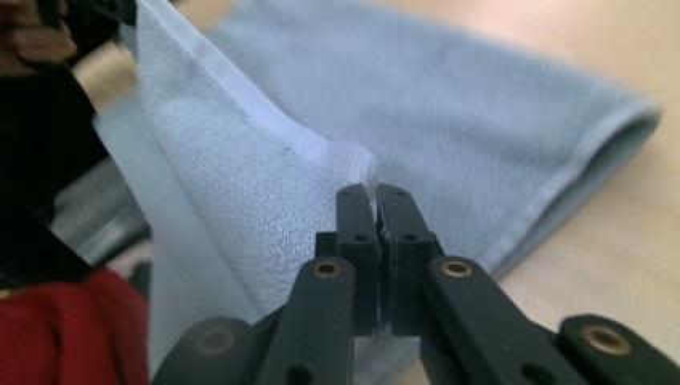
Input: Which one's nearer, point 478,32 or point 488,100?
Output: Point 488,100.
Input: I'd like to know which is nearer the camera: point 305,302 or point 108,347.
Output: Point 305,302.
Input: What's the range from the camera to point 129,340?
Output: 25.6 centimeters.
